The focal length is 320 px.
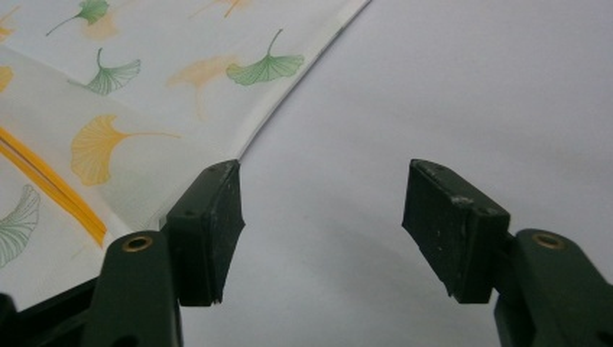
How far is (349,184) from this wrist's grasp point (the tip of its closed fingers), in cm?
5.2

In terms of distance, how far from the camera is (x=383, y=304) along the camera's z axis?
0.433ft

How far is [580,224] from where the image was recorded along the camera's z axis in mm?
135

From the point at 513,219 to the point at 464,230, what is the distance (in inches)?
3.44

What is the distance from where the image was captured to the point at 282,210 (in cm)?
16.3

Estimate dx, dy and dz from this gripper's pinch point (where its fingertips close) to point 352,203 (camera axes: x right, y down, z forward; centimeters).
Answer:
(1.4, 0.8, 4.5)

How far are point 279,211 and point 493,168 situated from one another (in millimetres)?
109

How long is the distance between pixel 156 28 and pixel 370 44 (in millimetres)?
187

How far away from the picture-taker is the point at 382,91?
19.1 centimetres

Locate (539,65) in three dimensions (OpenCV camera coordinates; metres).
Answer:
(0.135, -0.062, 0.180)

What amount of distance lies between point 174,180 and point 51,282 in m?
0.080

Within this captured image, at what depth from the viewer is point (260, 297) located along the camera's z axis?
0.143m

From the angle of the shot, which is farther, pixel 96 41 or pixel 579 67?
pixel 96 41

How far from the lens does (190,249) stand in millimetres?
70

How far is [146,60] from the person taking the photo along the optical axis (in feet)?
0.816

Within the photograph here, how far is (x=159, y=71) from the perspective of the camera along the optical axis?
238 mm

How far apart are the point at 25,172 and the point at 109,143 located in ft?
0.195

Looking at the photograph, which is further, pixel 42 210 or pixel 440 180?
pixel 42 210

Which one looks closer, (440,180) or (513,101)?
(440,180)

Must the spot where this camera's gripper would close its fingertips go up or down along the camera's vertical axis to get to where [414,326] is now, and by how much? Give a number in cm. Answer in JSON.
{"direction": "down", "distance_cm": 5.5}

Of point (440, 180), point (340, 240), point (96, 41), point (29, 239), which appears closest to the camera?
point (440, 180)

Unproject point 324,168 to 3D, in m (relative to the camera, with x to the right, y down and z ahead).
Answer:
(0.010, -0.003, 0.171)

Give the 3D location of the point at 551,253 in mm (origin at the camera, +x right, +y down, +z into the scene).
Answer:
(50, 17, 64)

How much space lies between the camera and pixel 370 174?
0.538ft

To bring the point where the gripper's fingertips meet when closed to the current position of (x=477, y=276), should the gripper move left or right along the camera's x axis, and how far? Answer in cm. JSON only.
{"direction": "right", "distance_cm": 3.2}

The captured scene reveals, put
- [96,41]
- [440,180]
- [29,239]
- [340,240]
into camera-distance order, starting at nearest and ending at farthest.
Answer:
[440,180] < [340,240] < [29,239] < [96,41]

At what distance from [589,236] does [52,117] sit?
0.330 metres
